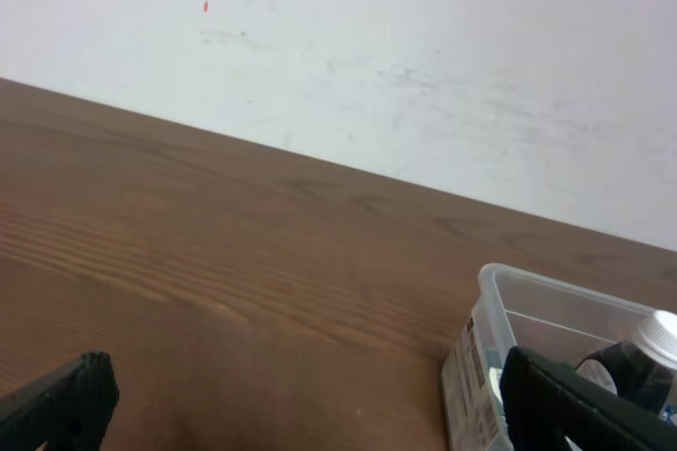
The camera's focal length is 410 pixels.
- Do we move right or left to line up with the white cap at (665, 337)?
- right
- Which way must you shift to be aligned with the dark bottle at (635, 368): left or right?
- right
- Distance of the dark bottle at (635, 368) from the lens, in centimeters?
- approx. 24.6 centimeters
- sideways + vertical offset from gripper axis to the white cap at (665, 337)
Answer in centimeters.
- 21.4 centimeters right, 8.9 centimeters down
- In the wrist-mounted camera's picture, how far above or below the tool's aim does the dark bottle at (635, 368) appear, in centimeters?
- 11.4 centimeters down
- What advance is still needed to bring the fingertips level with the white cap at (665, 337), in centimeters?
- approx. 11.2 centimeters
